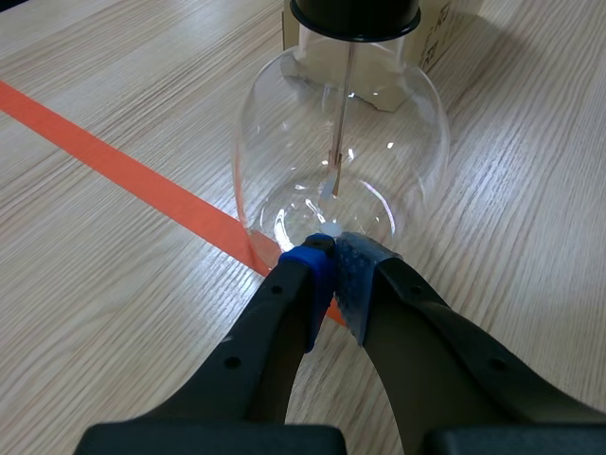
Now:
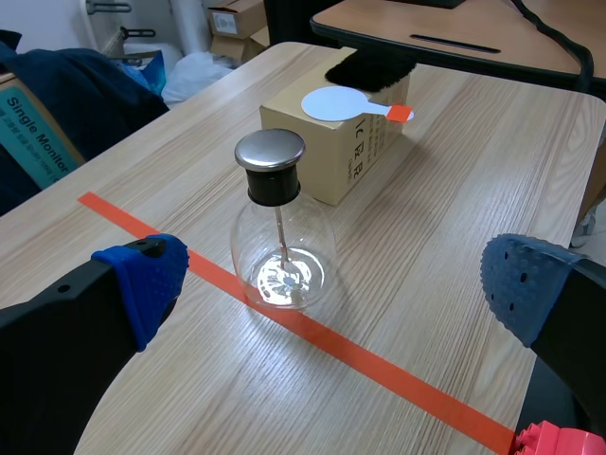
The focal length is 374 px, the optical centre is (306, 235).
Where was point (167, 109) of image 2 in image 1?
out of view
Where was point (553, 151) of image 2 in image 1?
out of view
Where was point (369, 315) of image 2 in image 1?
[480, 295]
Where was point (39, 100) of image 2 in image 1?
out of view
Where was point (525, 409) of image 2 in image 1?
out of view
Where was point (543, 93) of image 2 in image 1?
out of view
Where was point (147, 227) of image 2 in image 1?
[74, 128]
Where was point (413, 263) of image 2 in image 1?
[536, 207]
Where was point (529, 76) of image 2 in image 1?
out of view
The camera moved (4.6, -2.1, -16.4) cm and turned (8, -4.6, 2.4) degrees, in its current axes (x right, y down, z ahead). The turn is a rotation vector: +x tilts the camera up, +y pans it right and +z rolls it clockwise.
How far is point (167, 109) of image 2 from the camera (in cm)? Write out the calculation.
Same point in image 1: out of view, so can't triangulate
Depth ≈ 73.3 cm
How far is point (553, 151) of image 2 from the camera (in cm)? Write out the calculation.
Same point in image 1: out of view, so can't triangulate
Depth ≈ 46.7 cm
